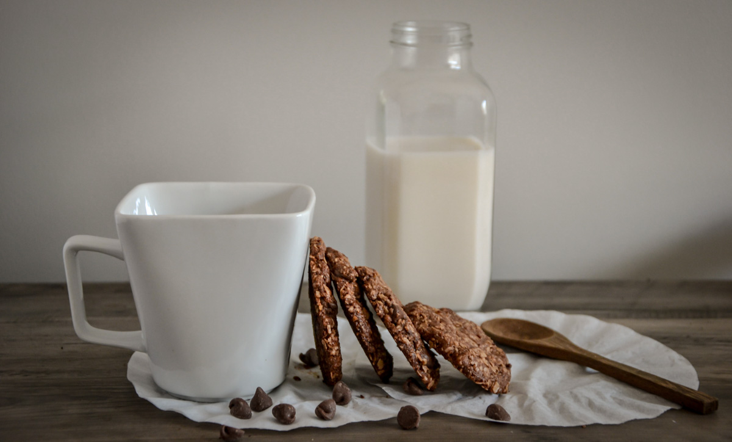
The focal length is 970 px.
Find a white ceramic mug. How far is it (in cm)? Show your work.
Pixel: (206, 281)
Endpoints: (165, 389), (244, 182)
Size in the image = sqrt((244 - 165)^2 + (389 - 182)^2) = 222 px
Actual size ≈ 10.2 cm
Distance = focal length * actual size / size in the image = 970 * 10.2 / 222 = 44.6 cm
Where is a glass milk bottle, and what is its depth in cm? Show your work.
Pixel: (432, 168)
Endpoints: (429, 21), (434, 305)
Size in the image = sqrt((434 - 429)^2 + (305 - 21)^2) = 284 px
Actual size ≈ 16.7 cm
Distance = focal length * actual size / size in the image = 970 * 16.7 / 284 = 57.0 cm
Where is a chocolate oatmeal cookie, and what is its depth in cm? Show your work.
Pixel: (323, 314)
Endpoints: (315, 237), (332, 384)
Size in the image = sqrt((332 - 315)^2 + (384 - 237)^2) = 148 px
Actual size ≈ 7.0 cm
Distance = focal length * actual size / size in the image = 970 * 7.0 / 148 = 45.9 cm
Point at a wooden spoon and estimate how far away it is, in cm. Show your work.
Pixel: (590, 359)
Endpoints: (485, 322), (716, 408)
Size in the image = sqrt((716 - 485)^2 + (408 - 322)^2) = 246 px
Actual size ≈ 12.9 cm
Distance = focal length * actual size / size in the image = 970 * 12.9 / 246 = 50.9 cm
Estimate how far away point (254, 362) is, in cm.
45.7
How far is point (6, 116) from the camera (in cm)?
63.1
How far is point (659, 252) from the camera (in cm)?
68.1
